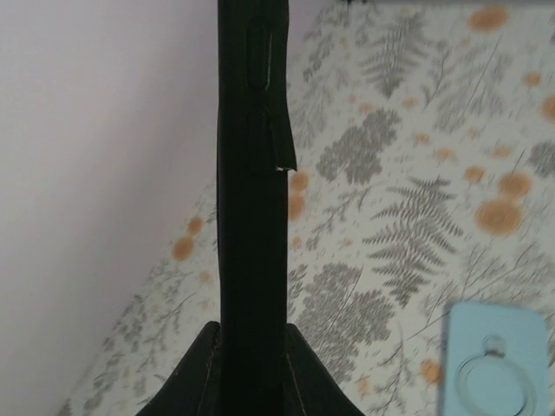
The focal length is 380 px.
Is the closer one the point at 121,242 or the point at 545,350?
the point at 545,350

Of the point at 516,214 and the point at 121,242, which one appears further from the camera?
the point at 121,242

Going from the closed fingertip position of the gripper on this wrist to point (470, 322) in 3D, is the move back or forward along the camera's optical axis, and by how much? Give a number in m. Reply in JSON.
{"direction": "forward", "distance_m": 0.275}

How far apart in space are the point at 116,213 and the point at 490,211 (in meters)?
0.453

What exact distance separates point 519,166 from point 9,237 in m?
0.568

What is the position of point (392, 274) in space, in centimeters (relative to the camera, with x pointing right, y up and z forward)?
(12.7, -7.4, 43.0)

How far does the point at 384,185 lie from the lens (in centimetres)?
48.1

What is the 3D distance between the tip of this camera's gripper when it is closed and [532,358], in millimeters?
346

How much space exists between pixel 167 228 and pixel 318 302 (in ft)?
0.869

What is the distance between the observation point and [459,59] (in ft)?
1.692

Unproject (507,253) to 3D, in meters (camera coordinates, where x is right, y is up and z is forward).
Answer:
(0.229, -0.046, 0.394)

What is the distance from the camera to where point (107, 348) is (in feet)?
1.784

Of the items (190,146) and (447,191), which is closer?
(447,191)

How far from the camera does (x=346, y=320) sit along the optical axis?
1.401 feet

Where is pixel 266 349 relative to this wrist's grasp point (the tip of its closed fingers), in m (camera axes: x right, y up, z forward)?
(0.004, 0.009, -0.027)

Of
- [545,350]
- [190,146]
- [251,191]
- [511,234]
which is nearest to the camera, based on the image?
[251,191]

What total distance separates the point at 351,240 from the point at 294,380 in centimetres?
41.2

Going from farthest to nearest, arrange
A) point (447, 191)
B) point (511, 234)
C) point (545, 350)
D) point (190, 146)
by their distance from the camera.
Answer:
point (190, 146)
point (447, 191)
point (511, 234)
point (545, 350)

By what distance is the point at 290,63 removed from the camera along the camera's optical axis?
0.647 meters

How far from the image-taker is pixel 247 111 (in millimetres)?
62

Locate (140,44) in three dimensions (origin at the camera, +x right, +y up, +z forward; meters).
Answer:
(-0.166, 0.198, 0.439)

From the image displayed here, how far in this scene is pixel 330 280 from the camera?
0.454 metres

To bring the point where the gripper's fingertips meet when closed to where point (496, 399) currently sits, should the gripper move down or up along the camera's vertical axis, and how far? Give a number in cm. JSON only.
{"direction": "down", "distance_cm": 13.1}

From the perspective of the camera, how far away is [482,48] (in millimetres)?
508

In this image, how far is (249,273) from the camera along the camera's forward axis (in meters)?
0.065

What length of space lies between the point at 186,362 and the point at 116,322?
56.1cm

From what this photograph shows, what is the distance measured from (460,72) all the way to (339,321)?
0.357m
